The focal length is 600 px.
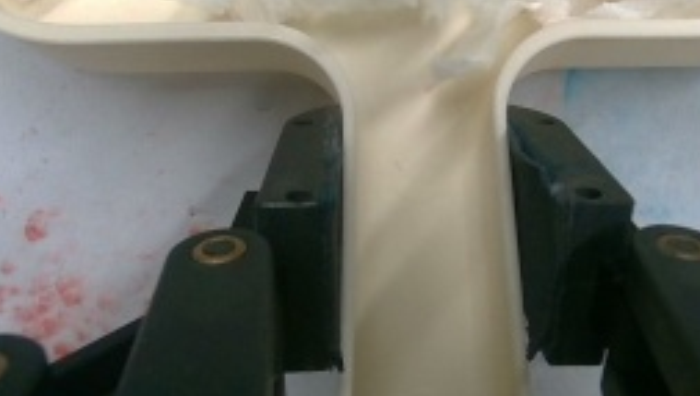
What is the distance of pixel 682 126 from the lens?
11.7 centimetres

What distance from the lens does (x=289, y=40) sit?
0.284 ft

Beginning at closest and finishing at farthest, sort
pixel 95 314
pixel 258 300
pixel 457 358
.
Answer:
pixel 258 300
pixel 457 358
pixel 95 314

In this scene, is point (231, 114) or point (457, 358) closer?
point (457, 358)

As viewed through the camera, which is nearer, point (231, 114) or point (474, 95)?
point (474, 95)

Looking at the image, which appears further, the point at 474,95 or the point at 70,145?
the point at 70,145

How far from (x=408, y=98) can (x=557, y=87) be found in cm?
3.6

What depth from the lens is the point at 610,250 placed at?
7.0cm

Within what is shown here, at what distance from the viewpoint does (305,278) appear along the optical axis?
0.073 meters

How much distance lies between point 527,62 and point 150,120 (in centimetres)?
7.5

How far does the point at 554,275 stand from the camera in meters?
0.072

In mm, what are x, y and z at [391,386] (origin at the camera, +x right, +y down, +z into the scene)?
(6, 29, 91)

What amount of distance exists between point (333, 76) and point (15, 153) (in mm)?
74

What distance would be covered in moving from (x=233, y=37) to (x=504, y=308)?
0.183ft

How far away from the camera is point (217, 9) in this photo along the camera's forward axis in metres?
0.103

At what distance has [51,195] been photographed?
0.403 ft

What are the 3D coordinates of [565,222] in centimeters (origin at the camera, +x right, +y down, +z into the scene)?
(2.6, 0.3, 7.0)

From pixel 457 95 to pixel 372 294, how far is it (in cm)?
3.5

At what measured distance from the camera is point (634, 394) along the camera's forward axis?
6.7 centimetres

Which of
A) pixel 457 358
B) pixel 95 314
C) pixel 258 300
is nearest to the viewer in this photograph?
pixel 258 300

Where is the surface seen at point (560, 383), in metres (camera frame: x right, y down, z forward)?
(0.040, 0.035, 0.111)

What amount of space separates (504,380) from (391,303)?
20mm

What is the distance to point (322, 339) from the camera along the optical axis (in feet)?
0.245
